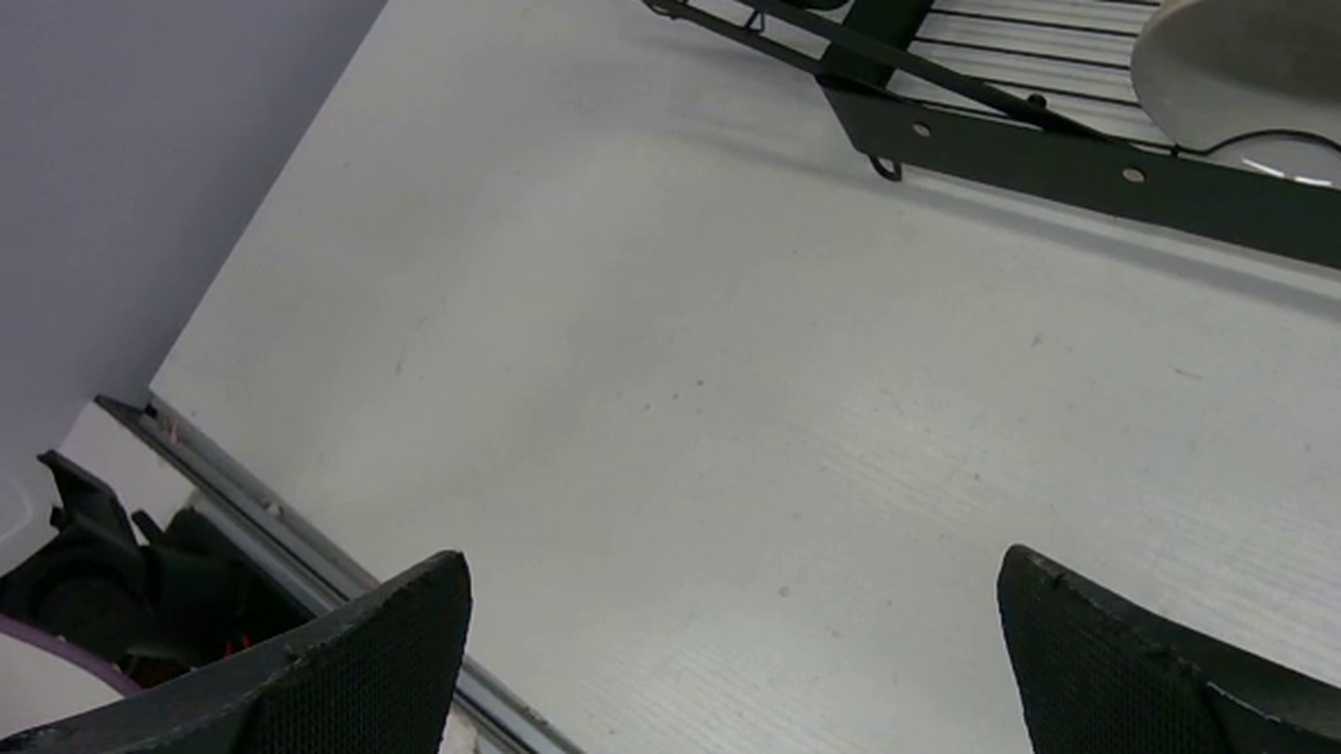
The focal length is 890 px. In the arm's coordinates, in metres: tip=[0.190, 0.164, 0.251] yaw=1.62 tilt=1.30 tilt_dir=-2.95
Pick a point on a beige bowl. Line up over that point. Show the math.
Beige bowl: pixel (1305, 28)
Going straight down, the gripper lands at: (1016, 692)
Offset right in the picture ≈ 0.133 m
Offset up in the picture ≈ 0.190 m
Picture right, in the arm's axes = (cos(yaw), sin(yaw)) = (cos(1.62), sin(1.62)) = (-0.049, 0.999)
Picture up, in the arm's axes = (-sin(yaw), cos(yaw)) = (-0.999, -0.049)
Move = offset right * picture right + offset up * picture up = 0.133 * (-0.049, 0.999) + 0.190 * (-0.999, -0.049) = (-0.196, 0.124) m
New position = tip + move = (0.190, 0.164) + (-0.196, 0.124) = (-0.006, 0.288) m
Length of the move = sqrt((-0.196)^2 + 0.124^2) = 0.232 m
Lined up already (within 0.02 m)? 0.232 >= 0.02, so no
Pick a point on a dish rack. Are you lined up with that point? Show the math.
Dish rack: pixel (963, 19)
Going straight down, the gripper lands at: (1016, 692)
Offset right in the picture ≈ 0.016 m, after correcting for the viewing angle (in raw pixels, the point is left of the landing spot)
Offset up in the picture ≈ 0.336 m
Picture right, in the arm's axes = (cos(yaw), sin(yaw)) = (cos(1.62), sin(1.62)) = (-0.049, 0.999)
Picture up, in the arm's axes = (-sin(yaw), cos(yaw)) = (-0.999, -0.049)
Move = offset right * picture right + offset up * picture up = 0.016 * (-0.049, 0.999) + 0.336 * (-0.999, -0.049) = (-0.336, 0.000) m
New position = tip + move = (0.190, 0.164) + (-0.336, 0.000) = (-0.146, 0.164) m
Length of the move = sqrt((-0.336)^2 + 0.000^2) = 0.336 m
Lined up (within 0.02 m)? 0.336 >= 0.02, so no
